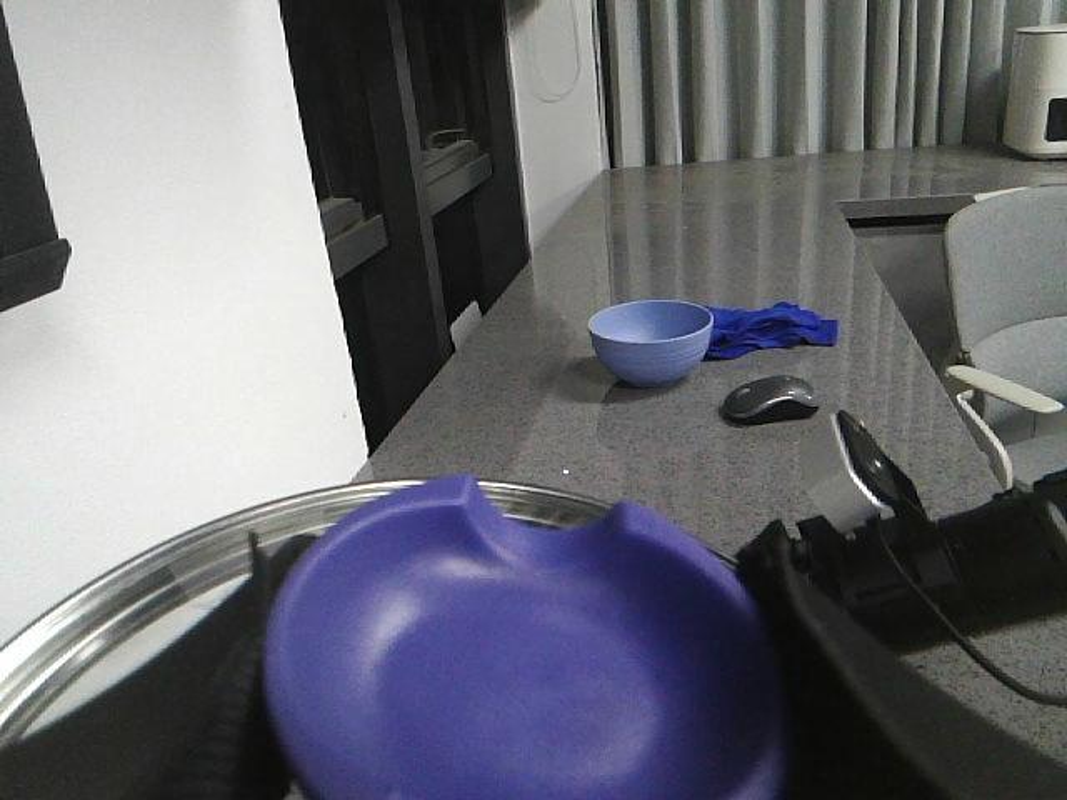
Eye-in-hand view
I need the 3D location of the ribbed light-blue cup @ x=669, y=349 in the camera's coordinate frame (x right, y down, z forward). What is it in cm?
(14.8, -1.5, 89.8)

What would the coordinates of the computer mouse be in the camera's reference frame (x right, y down, z forward), in cm?
(24.4, 3.6, 82.9)

